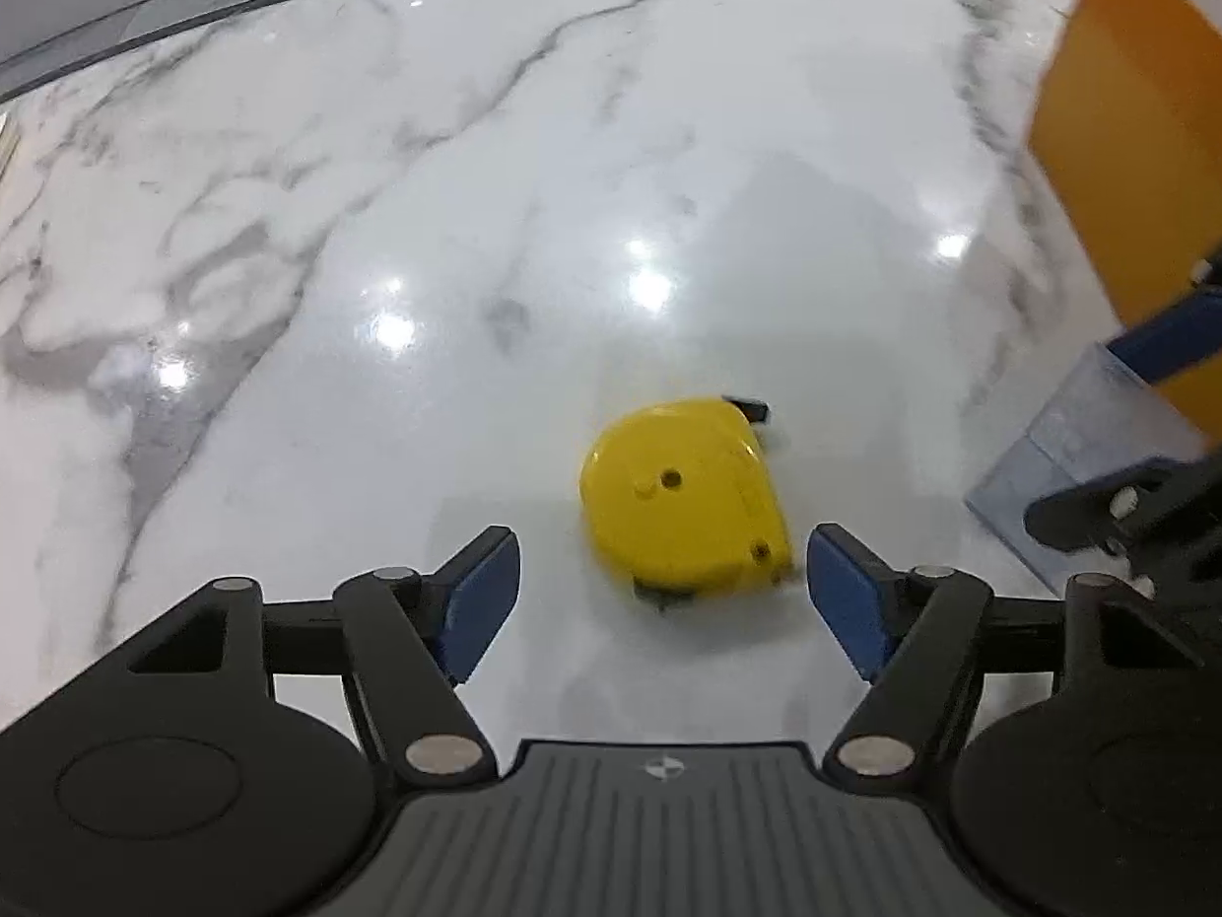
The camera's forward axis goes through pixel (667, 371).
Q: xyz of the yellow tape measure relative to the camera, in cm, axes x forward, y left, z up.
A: [18.5, -0.5, -3.2]
